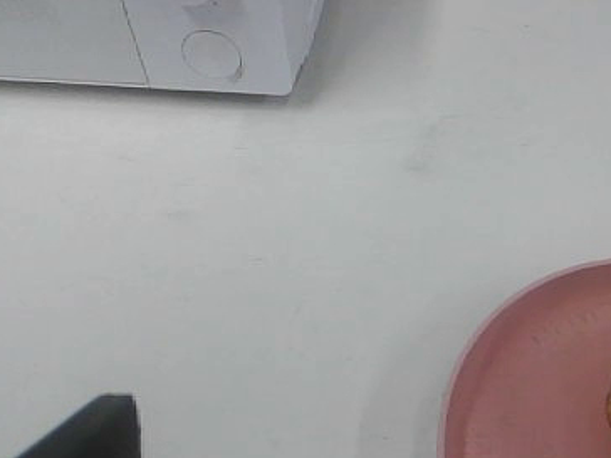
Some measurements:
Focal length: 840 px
> How far away from the viewer does the spot at (506, 32) sit? Reply in plain English.
0.581m or so.
> Where along the depth axis is the spot at (366, 296), counting from the camera? Reply in plain English.
It's roughly 0.443m from the lens.
> What is the depth value of the spot at (242, 267)? Reply in plain English.
Looks like 0.465m.
> What distance is there between the spot at (506, 32) and the spot at (522, 230)? Reply in plain English.
Best guess: 0.184m.
> Tell which is farther away: the spot at (598, 96) or the spot at (296, 356). Reply in plain English.
The spot at (598, 96) is farther.
> What depth would a depth sensor at the camera report for the spot at (522, 230)? Reply in plain English.
About 0.461m from the camera.
> Tell me how far into the scene the spot at (15, 96) sits, measured from the camera. Reply in plain English.
Roughly 0.582m.
